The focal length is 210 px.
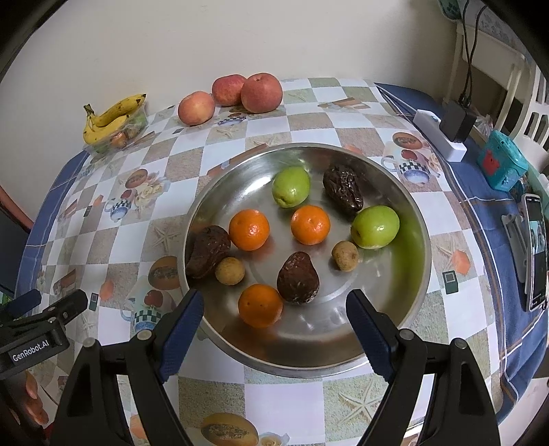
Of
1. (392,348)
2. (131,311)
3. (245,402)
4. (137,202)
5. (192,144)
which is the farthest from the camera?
(192,144)

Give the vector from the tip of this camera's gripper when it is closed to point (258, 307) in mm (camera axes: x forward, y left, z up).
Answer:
(25, 13, -18)

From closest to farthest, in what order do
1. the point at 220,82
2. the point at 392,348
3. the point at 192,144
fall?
the point at 392,348 → the point at 192,144 → the point at 220,82

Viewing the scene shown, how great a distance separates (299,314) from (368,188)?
0.15 metres

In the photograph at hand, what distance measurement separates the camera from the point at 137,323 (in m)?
0.18

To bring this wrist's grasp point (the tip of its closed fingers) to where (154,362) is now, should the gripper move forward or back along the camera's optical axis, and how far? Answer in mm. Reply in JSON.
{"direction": "back", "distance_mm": 70}

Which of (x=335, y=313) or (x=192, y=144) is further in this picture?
(x=192, y=144)

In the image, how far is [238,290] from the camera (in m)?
0.19

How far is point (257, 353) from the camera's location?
0.455 feet

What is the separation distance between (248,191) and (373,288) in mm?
169

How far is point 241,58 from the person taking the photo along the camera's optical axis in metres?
0.35

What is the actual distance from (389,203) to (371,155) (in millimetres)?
89

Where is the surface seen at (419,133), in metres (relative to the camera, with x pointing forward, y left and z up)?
(0.254, -0.238, 0.167)

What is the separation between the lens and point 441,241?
0.600ft

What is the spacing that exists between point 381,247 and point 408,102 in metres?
0.41

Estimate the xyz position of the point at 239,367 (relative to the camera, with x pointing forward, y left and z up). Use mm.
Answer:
(156, 30, -115)

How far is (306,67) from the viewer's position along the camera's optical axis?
0.38m

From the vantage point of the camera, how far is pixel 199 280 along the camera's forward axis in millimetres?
177

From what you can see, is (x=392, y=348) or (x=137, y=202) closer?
(x=392, y=348)

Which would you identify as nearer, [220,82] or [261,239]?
[261,239]

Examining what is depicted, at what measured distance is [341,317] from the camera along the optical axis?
6.61 inches

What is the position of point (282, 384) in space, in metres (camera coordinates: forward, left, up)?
(0.144, -0.008, -0.125)

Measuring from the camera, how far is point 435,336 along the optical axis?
0.14 meters

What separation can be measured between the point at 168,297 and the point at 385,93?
0.55m

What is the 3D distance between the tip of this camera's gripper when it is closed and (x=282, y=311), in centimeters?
5.7

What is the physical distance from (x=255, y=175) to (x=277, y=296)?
144 millimetres

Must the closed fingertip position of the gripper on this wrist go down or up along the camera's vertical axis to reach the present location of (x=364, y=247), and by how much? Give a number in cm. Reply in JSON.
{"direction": "up", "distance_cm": 2.5}
